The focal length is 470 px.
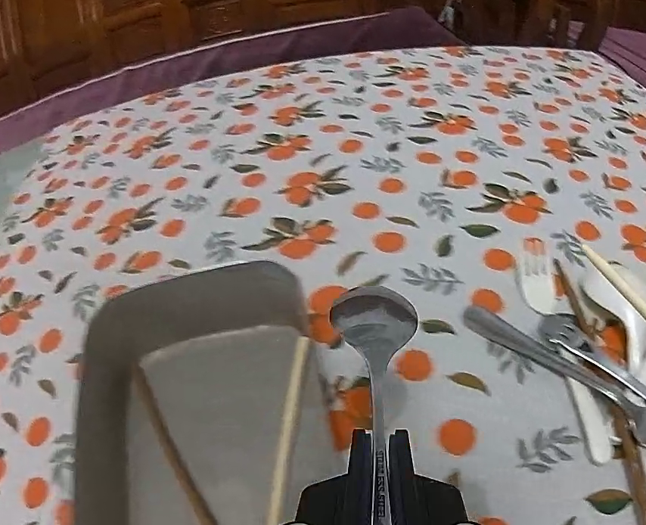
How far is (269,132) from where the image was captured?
1.515 ft

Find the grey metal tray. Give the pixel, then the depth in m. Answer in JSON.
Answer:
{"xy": [110, 389], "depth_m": 0.237}

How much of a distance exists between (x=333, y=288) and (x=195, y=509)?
161mm

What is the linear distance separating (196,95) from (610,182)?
0.49m

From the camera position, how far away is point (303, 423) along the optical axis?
23.5 centimetres

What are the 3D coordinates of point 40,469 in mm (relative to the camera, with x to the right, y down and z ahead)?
(-181, 118, 229)

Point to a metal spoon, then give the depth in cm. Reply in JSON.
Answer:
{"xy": [374, 318], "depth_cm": 16.0}

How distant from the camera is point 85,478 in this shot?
18.1 centimetres

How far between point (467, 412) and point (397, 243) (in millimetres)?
136

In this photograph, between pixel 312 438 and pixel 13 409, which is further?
pixel 13 409

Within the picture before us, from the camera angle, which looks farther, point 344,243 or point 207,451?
point 344,243

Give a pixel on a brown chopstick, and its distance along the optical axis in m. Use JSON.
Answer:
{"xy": [178, 465], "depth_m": 0.224}

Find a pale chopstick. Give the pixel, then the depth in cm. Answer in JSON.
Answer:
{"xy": [289, 427], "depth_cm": 23.4}

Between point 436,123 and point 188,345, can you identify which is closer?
point 188,345

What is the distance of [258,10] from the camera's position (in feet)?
3.57

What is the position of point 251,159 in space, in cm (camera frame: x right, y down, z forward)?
(-6.8, -9.8, 42.9)

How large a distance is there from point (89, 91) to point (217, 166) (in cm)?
81.8

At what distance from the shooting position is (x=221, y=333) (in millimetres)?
281

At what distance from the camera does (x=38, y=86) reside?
3.555 ft

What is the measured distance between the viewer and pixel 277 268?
0.25m

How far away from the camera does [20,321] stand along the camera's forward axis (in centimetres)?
31.9
